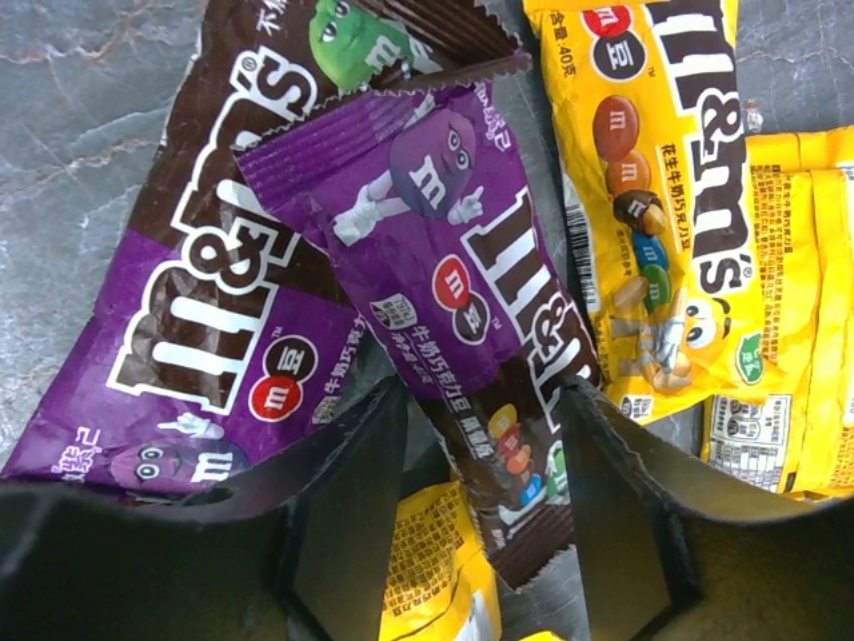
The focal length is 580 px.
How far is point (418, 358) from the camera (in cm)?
12.5
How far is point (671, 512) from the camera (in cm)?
6.3
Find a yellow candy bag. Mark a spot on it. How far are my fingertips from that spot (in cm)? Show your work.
Where the fingertips would meet: pixel (482, 387), depth: about 15.0 cm
Yellow candy bag: pixel (638, 56), depth: about 13.7 cm
Forward = object depth - fingertip depth = 13.7 - 15.0 = -1.3 cm
Right of the fingertips: about 3.7 cm
Down from the fingertips: about -8.0 cm
Straight-line distance = sqrt(forward^2 + right^2 + down^2) = sqrt((-1.3)^2 + 3.7^2 + (-8.0)^2) = 8.9 cm
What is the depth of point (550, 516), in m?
0.163
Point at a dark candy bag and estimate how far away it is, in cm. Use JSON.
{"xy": [414, 212], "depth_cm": 11.3}
